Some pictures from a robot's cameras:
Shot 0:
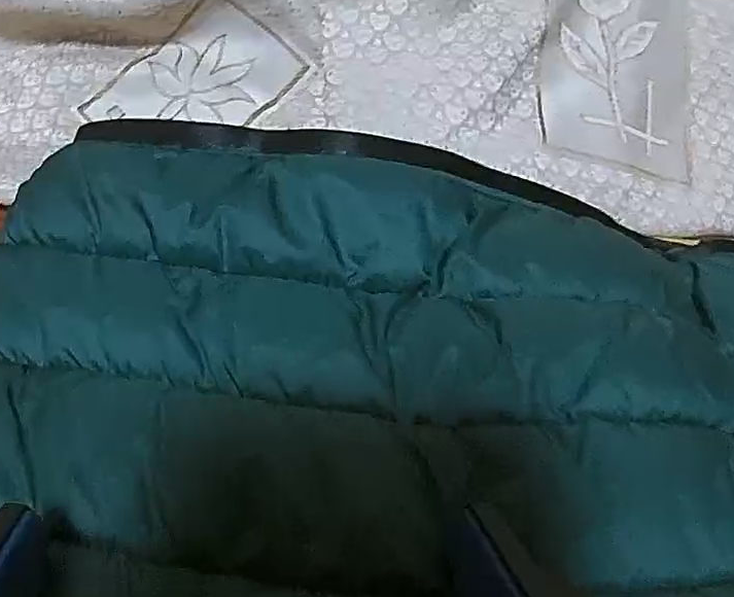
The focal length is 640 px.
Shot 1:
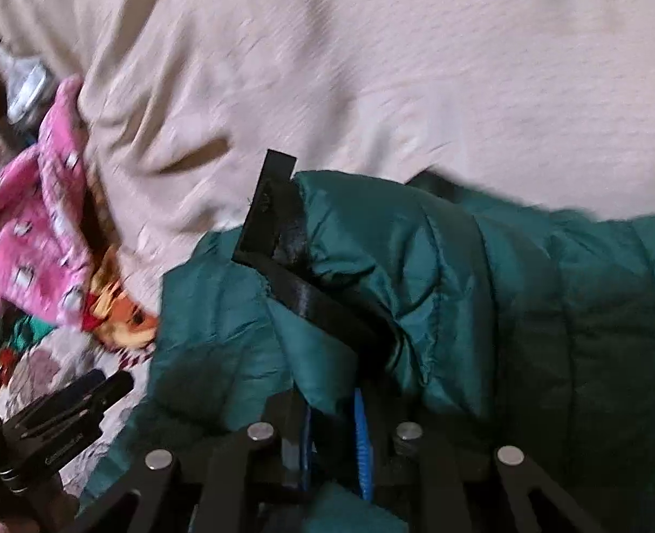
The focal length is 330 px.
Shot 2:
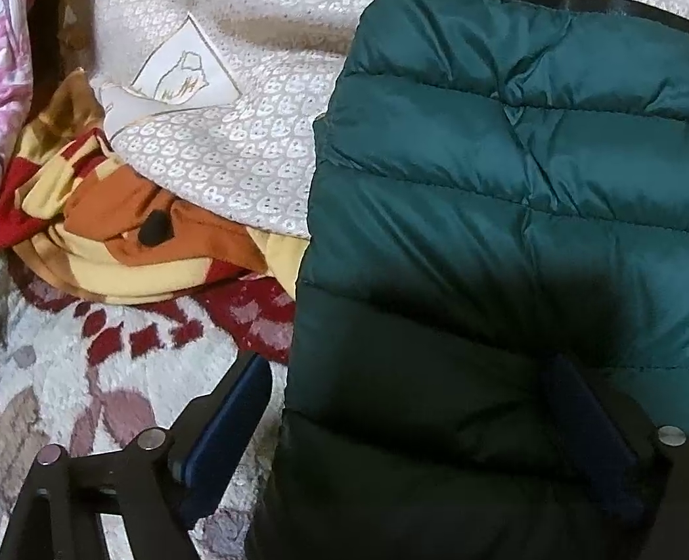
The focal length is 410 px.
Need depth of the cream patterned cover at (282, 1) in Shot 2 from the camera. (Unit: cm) roughly 20.0 centimeters
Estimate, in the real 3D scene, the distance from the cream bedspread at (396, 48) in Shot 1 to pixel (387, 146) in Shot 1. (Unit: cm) roughly 9.2 centimeters
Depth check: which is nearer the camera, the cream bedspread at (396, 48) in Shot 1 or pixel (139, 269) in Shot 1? the cream bedspread at (396, 48) in Shot 1
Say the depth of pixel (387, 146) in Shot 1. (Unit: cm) roughly 27.6 centimeters
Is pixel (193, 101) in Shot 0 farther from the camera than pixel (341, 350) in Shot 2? yes
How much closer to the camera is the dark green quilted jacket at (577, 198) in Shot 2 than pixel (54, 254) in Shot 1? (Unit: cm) 41.6 centimeters
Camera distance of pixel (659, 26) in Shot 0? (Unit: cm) roughly 37.4 centimeters
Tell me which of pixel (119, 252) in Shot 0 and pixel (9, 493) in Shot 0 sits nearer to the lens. pixel (9, 493) in Shot 0
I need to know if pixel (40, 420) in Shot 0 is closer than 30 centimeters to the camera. yes
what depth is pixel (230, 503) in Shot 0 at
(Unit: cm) roughly 11.9 centimeters
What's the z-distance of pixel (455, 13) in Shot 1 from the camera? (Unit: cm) roughly 19.7 centimeters
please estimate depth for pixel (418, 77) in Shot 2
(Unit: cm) roughly 12.3 centimeters
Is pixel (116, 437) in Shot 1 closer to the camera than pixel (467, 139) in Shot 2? no
